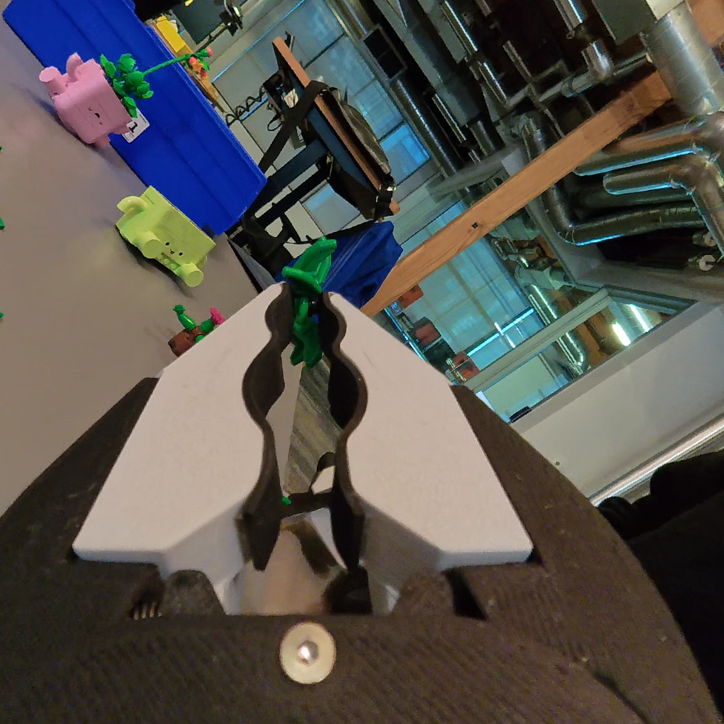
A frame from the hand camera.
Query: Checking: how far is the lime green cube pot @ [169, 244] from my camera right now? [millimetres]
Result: About 338 mm
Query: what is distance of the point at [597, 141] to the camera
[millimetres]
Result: About 2897 mm
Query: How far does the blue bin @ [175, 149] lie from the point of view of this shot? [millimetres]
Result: About 452 mm
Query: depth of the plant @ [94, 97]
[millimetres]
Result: About 347 mm
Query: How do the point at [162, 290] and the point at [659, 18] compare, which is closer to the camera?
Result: The point at [162, 290]
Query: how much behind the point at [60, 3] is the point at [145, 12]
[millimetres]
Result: About 1585 mm
